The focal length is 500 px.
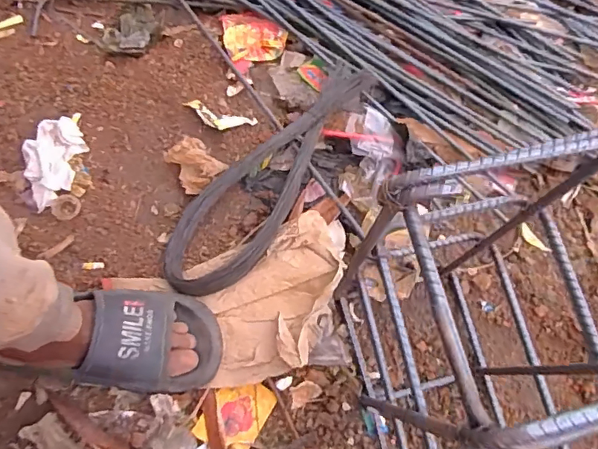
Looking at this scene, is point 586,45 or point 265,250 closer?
point 265,250

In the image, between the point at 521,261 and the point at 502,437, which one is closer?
the point at 502,437

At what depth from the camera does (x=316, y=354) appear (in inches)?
24.29

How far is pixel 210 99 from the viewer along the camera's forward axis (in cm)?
76.1

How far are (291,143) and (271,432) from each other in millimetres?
382

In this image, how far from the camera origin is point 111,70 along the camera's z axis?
2.628 feet

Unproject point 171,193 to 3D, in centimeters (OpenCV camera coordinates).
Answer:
(-18.4, -4.5, 71.8)

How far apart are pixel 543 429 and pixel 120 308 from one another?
46.9 cm

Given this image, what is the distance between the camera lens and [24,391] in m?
0.589

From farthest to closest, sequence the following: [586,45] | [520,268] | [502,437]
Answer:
[586,45], [520,268], [502,437]

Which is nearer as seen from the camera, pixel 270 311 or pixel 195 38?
pixel 270 311

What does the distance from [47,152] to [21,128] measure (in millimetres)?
92

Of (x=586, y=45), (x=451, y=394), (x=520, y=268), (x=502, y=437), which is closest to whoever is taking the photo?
(x=502, y=437)

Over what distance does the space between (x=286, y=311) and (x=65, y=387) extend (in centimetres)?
27.9

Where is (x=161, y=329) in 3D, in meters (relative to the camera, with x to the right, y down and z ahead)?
(-0.158, 0.121, 0.574)

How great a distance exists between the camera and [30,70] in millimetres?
809

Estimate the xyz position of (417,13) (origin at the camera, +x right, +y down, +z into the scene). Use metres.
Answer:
(0.190, -0.337, 0.796)

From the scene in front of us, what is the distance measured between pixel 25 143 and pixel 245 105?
1.054ft

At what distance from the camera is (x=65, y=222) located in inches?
26.96

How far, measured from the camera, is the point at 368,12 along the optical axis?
31.65 inches

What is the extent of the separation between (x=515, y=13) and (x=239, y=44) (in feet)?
1.494

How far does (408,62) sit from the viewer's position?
0.781 metres

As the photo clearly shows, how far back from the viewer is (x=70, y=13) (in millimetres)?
861
